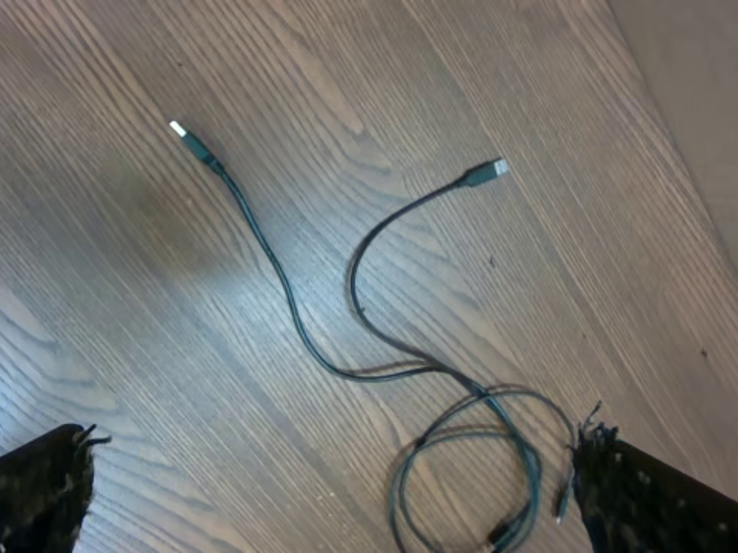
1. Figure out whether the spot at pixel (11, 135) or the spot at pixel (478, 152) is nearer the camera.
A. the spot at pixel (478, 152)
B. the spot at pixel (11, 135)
B
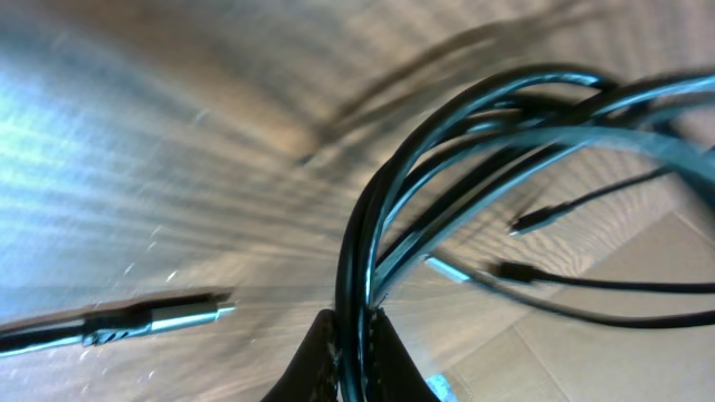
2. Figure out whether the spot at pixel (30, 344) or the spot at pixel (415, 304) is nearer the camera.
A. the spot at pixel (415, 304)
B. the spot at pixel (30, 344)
B
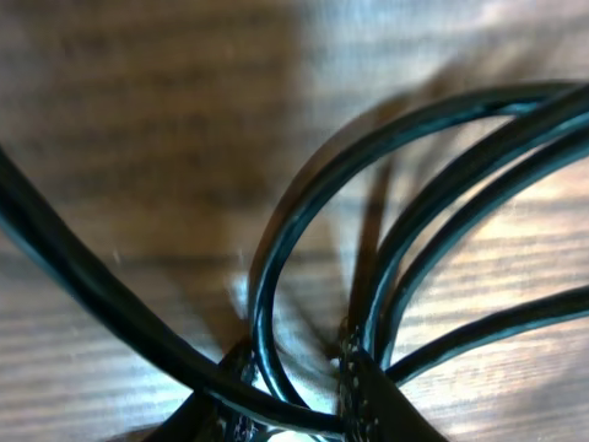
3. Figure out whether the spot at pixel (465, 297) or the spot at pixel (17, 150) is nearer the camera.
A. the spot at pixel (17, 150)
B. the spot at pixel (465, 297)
A
